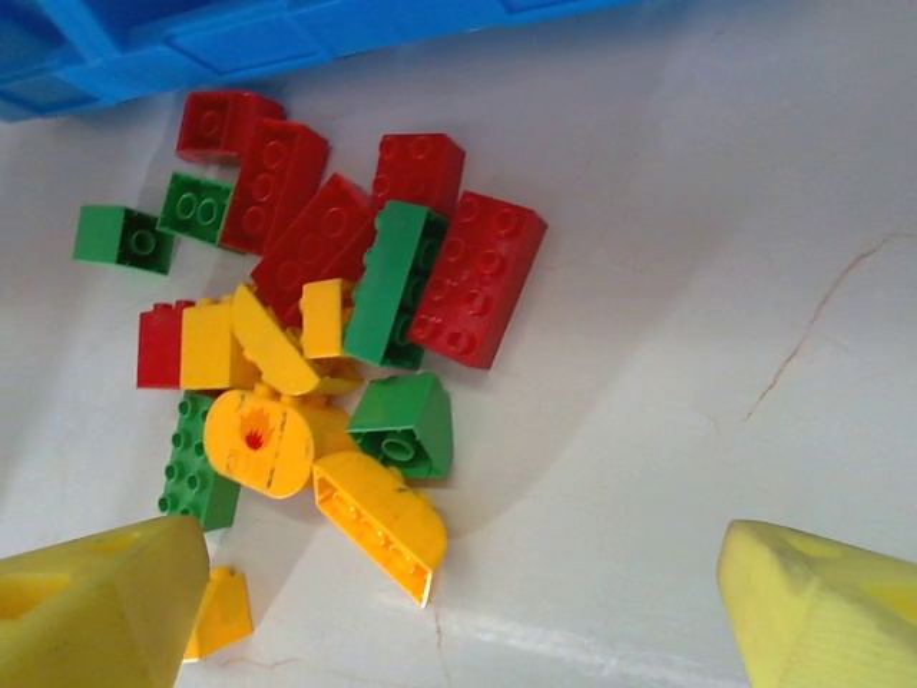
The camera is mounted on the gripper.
- If every pixel's x is replaced by image width minus x, does the hollow green brick @ x=116, y=235 then sit to the right or left of the yellow-orange curved lego @ x=390, y=519?
A) right B) left
- A)
- Is the strip of image to the left of the hollow green brick @ x=116, y=235 narrower than the strip to its right?
A) yes B) no
- A)
